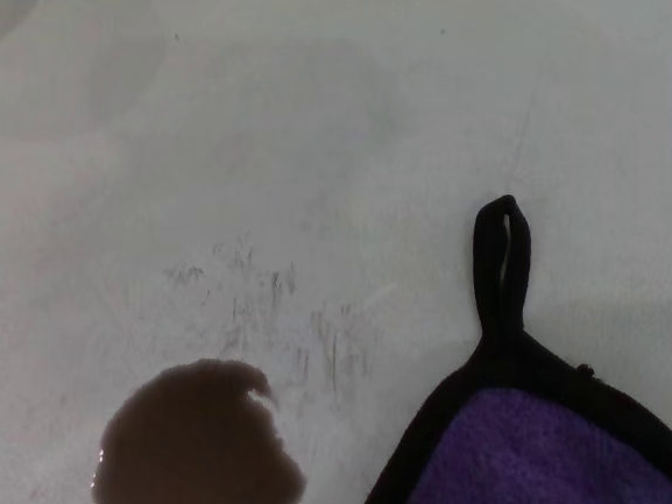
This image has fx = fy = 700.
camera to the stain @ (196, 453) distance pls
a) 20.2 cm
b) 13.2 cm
a
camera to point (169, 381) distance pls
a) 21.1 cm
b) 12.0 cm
a
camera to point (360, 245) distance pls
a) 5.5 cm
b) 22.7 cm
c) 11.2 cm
b
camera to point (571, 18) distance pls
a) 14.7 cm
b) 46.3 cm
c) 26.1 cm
c
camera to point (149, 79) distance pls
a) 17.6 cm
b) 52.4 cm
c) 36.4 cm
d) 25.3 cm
d
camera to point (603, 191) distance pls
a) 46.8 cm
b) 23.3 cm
b
